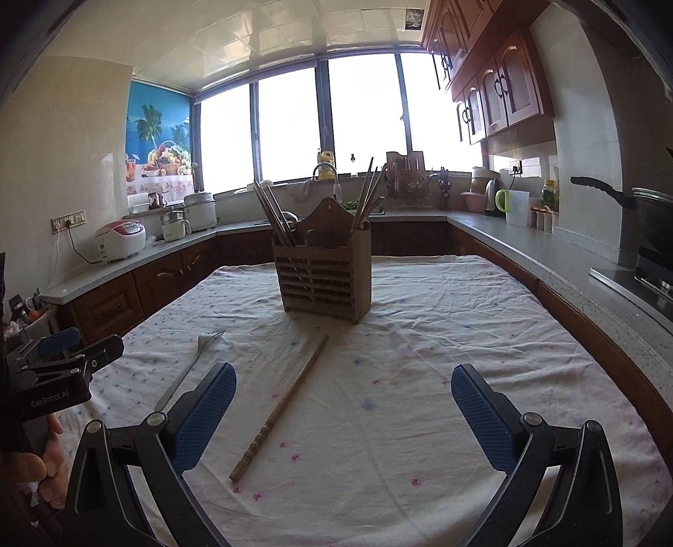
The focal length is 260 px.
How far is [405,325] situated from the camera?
36.5 cm

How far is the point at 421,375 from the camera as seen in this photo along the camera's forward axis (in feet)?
0.864

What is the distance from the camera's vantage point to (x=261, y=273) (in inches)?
26.61

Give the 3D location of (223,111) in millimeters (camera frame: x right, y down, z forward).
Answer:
(-1148, -1727, 1893)

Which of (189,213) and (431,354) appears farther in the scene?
(189,213)

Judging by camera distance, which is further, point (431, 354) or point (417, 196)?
point (417, 196)

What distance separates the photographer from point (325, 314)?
41.3 centimetres

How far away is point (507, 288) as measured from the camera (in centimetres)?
44.3

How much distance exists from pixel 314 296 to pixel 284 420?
221mm

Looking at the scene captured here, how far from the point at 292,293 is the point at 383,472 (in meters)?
0.320

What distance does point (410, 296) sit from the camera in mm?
464

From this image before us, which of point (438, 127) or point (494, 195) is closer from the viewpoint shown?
point (494, 195)

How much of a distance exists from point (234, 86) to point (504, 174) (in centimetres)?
246.3

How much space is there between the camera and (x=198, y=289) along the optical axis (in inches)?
23.61

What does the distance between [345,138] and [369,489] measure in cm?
221.2

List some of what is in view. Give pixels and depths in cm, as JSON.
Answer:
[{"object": "chopstick", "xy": [280, 408], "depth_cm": 22.8}, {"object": "fork", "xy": [189, 370], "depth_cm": 28.8}, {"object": "holder", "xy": [324, 274], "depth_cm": 38.6}]

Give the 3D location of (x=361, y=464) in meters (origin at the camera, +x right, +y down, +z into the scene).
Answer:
(0.015, 0.137, 0.168)

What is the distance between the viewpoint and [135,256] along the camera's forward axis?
1.080 meters
